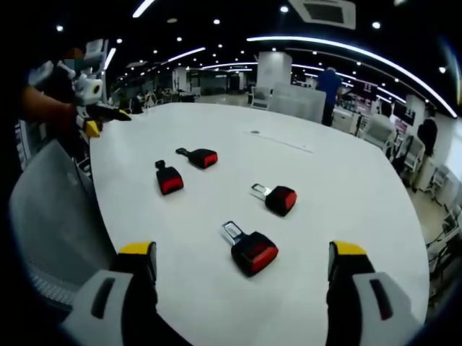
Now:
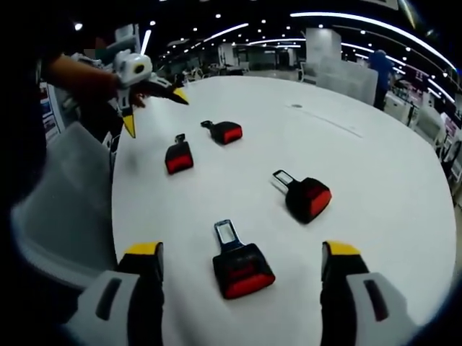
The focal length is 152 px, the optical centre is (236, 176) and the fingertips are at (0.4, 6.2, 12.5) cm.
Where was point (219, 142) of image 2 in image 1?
[199, 166]
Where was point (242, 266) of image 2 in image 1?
[256, 246]
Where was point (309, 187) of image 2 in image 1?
[280, 192]
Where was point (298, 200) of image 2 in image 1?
[275, 201]
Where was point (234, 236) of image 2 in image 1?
[240, 230]
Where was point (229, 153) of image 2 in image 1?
[209, 175]
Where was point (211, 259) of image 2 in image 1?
[229, 250]
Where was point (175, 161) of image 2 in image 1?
[168, 183]
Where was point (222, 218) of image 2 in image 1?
[226, 220]
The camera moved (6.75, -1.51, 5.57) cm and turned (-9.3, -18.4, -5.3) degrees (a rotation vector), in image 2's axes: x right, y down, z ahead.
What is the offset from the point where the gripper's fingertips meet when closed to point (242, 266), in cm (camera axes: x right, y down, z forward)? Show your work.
Same point in image 1: (256, 246)
Lens distortion: large, but it mostly cancels out here
Corrected for the turn = (256, 246) rotated by (9.3, 18.4, 5.3) degrees = (301, 226)
Shift in x = 301 - 242 = 59 px
Pixels from centre = 301 - 236 = 65 px
Depth = (focal length * move right - pixels from centre * move ahead) / shift = (152 * 6.75 - 65 * 5.57) / 59 = (1026 - 362.05) / 59 = 663.95 / 59 = 11.3 cm
Right of the camera ~ 0.5 cm
Down from the camera ~ 7.7 cm
From the fingertips = (right, down, depth) - fingertips = (0.5, 7.7, 11.3) - (0.4, 6.2, 12.5) = (0.1, 1.5, -1.2) cm
Between the fingers? maybe
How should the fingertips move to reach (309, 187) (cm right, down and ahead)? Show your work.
Same point in image 1: (280, 192)
Lens distortion: too large to triangulate
Depth by eye ~ 16.6 cm
Right of the camera ~ 8.7 cm
Down from the camera ~ 1.4 cm
From the fingertips = (right, down, depth) - fingertips = (8.7, 1.4, 16.6) - (0.4, 6.2, 12.5) = (8.3, -4.8, 4.1) cm
Between the fingers? no
